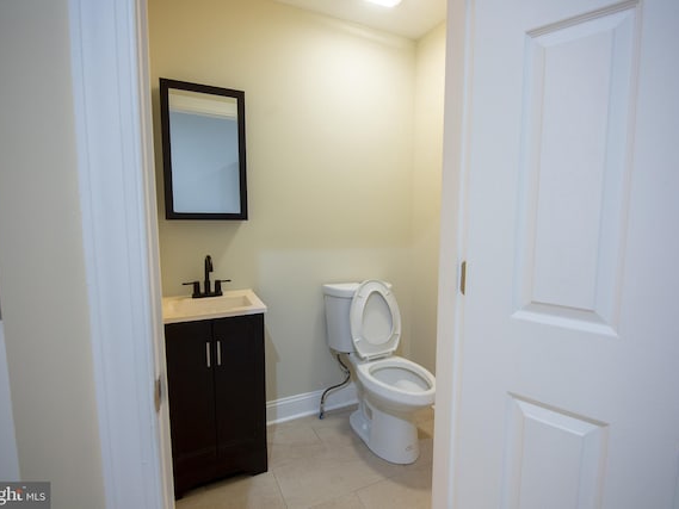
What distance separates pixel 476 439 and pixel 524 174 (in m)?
0.69

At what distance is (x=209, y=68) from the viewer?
1894mm

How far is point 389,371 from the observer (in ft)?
6.55

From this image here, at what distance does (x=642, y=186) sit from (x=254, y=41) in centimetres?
210

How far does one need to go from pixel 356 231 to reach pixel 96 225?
1.86m

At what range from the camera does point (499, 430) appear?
0.82 metres

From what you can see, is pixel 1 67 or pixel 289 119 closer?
pixel 1 67

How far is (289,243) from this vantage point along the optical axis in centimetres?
218

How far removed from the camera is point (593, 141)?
65 cm

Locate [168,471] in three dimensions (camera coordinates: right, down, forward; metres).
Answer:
(-0.38, 0.48, 0.74)

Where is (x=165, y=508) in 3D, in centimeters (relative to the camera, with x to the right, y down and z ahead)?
(-36, 52, 69)

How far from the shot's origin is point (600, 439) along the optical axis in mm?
680

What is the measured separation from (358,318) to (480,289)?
4.17ft

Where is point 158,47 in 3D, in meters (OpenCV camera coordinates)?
(-0.96, -1.11, 1.77)

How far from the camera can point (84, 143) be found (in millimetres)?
579

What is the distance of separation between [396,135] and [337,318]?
1418 millimetres

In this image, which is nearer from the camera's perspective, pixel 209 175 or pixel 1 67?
pixel 1 67

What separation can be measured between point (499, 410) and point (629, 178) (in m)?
0.60

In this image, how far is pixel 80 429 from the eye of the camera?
628 millimetres

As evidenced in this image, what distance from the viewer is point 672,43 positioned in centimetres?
57

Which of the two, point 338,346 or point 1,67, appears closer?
point 1,67
